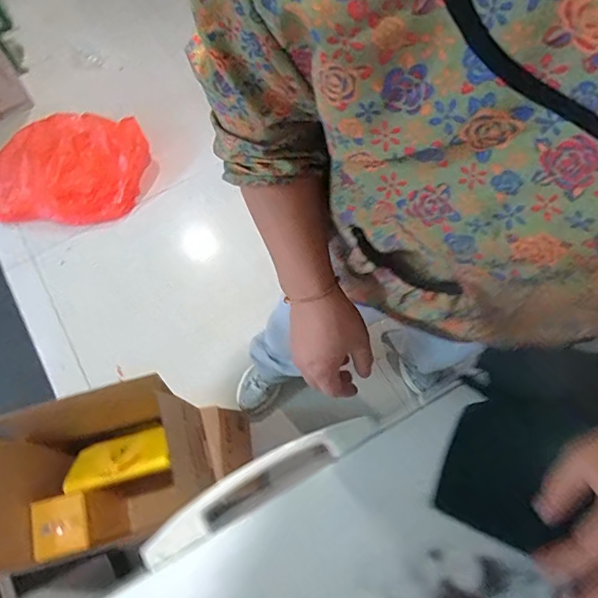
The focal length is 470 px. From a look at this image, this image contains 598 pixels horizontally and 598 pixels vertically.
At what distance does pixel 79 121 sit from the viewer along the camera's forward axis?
1.610 metres

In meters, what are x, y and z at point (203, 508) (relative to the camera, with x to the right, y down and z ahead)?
(-0.116, 0.253, 0.563)

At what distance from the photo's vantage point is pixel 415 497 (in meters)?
0.556

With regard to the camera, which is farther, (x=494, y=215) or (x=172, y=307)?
(x=172, y=307)

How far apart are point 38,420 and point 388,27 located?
879mm

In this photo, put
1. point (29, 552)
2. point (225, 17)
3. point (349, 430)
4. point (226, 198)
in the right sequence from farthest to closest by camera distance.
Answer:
point (226, 198), point (29, 552), point (349, 430), point (225, 17)

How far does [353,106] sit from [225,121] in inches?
8.62

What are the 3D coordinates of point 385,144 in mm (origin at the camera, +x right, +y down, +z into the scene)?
(44, -79, 240)

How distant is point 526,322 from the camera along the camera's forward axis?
1.362 feet

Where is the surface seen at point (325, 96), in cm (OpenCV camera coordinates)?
(1.3, -9.8, 22.5)

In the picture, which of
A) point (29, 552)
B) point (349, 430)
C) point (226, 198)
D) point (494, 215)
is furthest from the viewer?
point (226, 198)

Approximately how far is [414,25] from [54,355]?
1.576 meters

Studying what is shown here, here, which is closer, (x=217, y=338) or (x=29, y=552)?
(x=29, y=552)

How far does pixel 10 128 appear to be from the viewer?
1.753m

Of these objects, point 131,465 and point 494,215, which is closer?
point 494,215

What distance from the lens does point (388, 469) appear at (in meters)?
0.568

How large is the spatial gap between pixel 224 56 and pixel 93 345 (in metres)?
1.409

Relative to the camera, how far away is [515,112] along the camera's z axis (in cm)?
20.2

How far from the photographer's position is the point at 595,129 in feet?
0.619

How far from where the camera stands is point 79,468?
918mm

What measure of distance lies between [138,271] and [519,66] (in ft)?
5.146

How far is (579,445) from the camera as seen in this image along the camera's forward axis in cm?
40.4

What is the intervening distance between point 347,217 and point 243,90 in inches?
5.81
